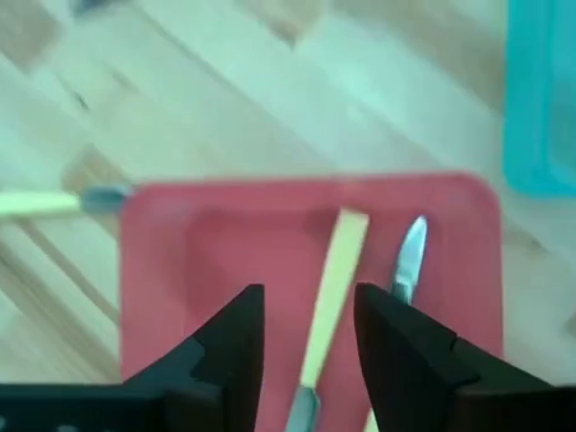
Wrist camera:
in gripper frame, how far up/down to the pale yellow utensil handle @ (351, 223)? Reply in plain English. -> In the gripper's own frame, the vertical correction needed to align with the pale yellow utensil handle @ (351, 223) is 0.026 m down.
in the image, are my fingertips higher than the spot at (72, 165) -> No.
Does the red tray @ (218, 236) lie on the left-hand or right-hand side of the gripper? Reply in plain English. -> The side of the gripper that the red tray @ (218, 236) is on is the left.
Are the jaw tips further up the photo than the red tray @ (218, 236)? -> No.
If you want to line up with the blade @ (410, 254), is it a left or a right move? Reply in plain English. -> Measured against the claw, the blade @ (410, 254) lies right.
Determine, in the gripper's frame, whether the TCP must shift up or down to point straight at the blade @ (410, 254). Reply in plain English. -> In gripper coordinates, the vertical direction toward the blade @ (410, 254) is down.
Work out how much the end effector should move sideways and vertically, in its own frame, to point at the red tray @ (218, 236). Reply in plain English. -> The alignment correction needed for the red tray @ (218, 236) in the end effector's frame is 0.044 m to the left and 0.042 m down.
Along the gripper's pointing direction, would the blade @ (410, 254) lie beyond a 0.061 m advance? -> yes
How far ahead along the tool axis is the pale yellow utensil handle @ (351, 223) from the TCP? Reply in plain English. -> The pale yellow utensil handle @ (351, 223) lies ahead of the gripper tips, along the gripper axis, by 0.136 m.
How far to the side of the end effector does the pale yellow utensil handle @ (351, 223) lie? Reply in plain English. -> The arm's lateral step to align the jaws with the pale yellow utensil handle @ (351, 223) is 0.038 m to the right.
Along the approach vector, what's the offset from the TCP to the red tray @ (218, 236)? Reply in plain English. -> The red tray @ (218, 236) lies ahead of the gripper tips, along the gripper axis, by 0.159 m.
